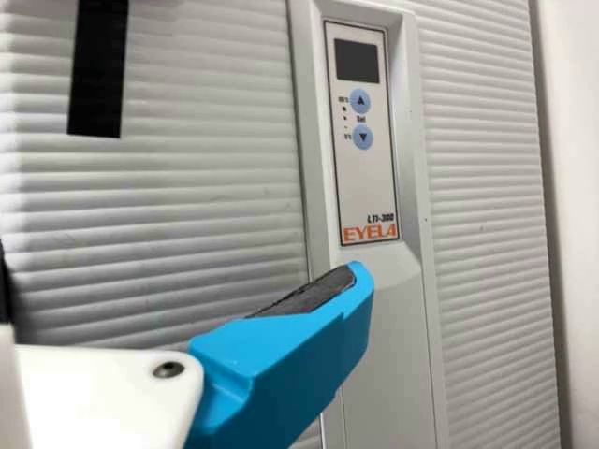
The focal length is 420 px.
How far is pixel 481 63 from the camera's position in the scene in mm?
229

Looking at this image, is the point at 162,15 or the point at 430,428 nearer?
the point at 162,15

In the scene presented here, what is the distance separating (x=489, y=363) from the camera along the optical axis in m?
0.225

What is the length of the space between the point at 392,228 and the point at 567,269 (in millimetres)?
128

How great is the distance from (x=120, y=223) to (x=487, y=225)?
0.599 ft

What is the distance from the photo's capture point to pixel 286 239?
17.9cm

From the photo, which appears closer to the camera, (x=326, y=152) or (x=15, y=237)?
(x=15, y=237)

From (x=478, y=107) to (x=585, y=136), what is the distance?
0.069m

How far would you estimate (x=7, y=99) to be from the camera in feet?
0.452

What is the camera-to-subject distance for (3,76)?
0.450ft

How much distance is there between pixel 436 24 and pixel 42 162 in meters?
0.190

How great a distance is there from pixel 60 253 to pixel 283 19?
5.03 inches

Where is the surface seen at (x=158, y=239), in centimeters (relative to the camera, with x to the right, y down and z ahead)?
(-5.2, 0.6, 15.7)

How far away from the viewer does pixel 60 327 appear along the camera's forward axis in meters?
0.145

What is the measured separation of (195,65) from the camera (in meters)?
0.164

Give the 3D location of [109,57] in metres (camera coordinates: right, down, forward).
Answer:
(-0.067, -0.059, 0.151)

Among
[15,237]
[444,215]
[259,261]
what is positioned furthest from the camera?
[444,215]

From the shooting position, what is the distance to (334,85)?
19.2 centimetres

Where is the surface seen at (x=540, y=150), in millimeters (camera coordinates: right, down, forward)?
(147, -45, 258)

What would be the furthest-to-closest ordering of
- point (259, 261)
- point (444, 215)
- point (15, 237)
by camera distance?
1. point (444, 215)
2. point (259, 261)
3. point (15, 237)

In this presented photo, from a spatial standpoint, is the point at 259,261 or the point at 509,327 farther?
the point at 509,327

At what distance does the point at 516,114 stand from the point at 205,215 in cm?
18.6

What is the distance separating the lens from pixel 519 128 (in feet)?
0.794
